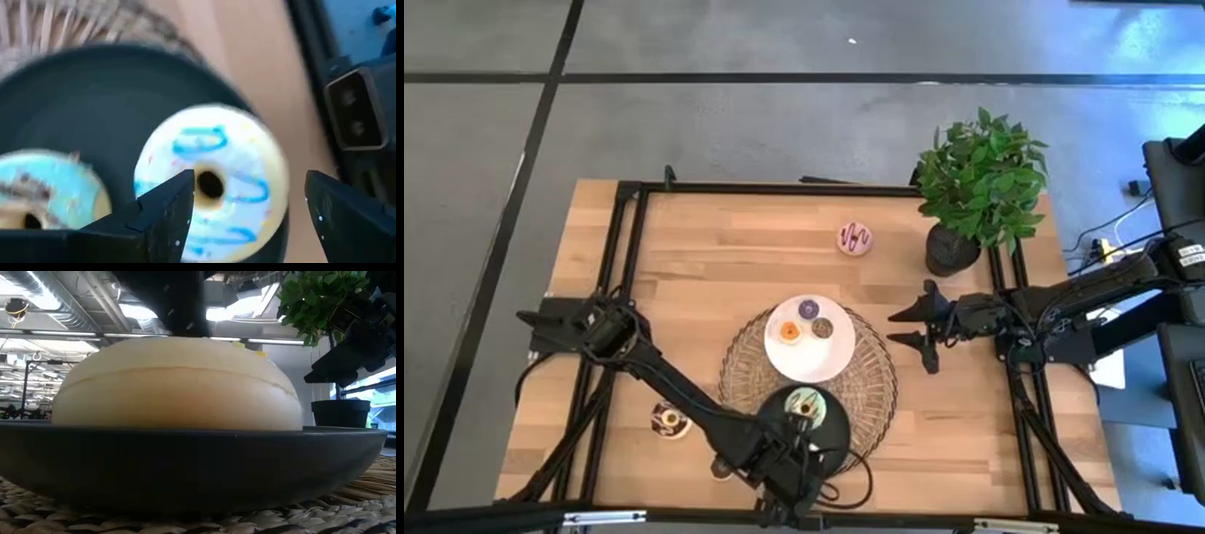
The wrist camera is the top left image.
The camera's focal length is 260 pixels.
- the green-iced donut at column 36, row 201 target offset from the fingertips (mm): left: 98; down: 11; forward: 2
- the black plate at column 75, row 97 target offset from the fingertips (mm): left: 100; up: 28; forward: 52
